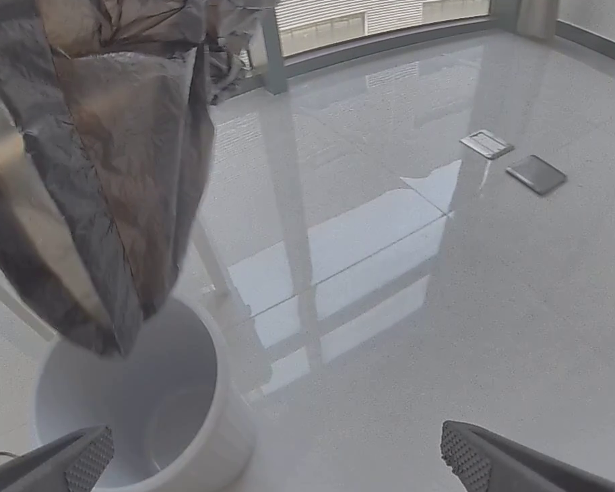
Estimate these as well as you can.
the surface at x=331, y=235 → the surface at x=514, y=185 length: 47.2 centimetres
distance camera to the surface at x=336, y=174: 84.6 centimetres
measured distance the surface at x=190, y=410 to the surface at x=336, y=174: 61.5 centimetres
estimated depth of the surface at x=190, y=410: 46.3 centimetres
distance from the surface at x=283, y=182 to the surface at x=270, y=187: 3.5 centimetres
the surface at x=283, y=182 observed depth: 84.4 centimetres
